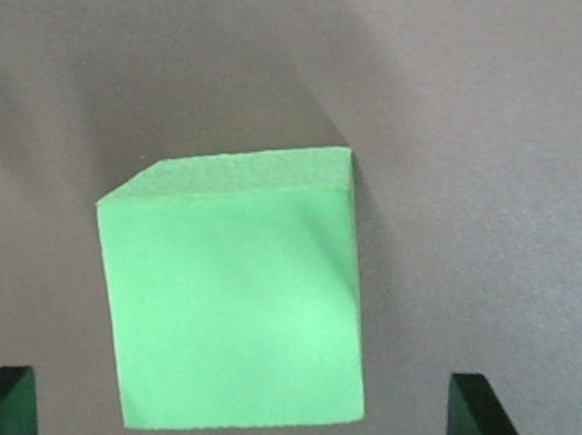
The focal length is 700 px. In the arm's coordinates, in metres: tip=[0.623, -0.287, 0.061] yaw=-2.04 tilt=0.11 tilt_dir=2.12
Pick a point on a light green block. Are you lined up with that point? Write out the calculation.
Light green block: at (232, 287)
Spot straight below the gripper: (246, 396)
Gap right in the image ≈ -0.002 m
Gap up in the image ≈ 0.027 m
Image right, in the arm's axes = (cos(yaw), sin(yaw)) = (cos(-2.04), sin(-2.04)) = (-0.452, -0.892)
Image up, in the arm's axes = (-sin(yaw), cos(yaw)) = (0.892, -0.452)
Move = gap right * image right + gap up * image up = -0.002 * (-0.452, -0.892) + 0.027 * (0.892, -0.452) = (0.025, -0.010) m
Goal = tip + move = (0.623, -0.287) + (0.025, -0.010) = (0.648, -0.297) m
Length of the move = sqrt(0.025^2 + (-0.010)^2) = 0.027 m
Lined up (within 0.02 m)? 0.027 >= 0.02, so no
